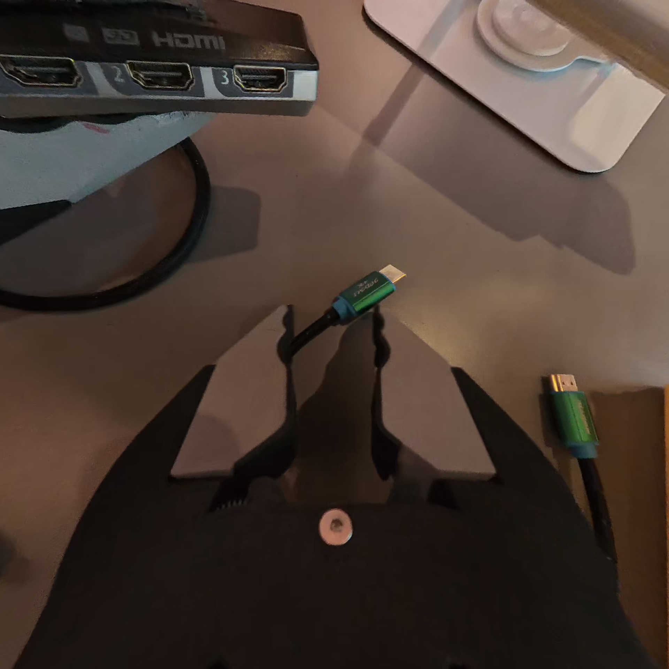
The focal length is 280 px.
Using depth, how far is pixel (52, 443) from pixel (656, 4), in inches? approximately 11.8 in
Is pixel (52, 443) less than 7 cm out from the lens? nope
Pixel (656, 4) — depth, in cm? approximately 10.2 cm
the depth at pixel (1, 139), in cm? approximately 7.9 cm
